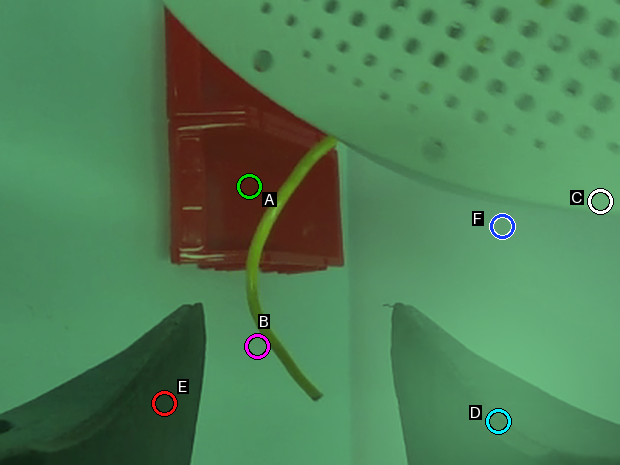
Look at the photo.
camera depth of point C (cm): 8.8
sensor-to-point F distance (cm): 66.5
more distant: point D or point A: point A
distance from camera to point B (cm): 59.0
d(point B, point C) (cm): 52.4
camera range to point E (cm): 10.0
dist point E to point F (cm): 61.4
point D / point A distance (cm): 54.5
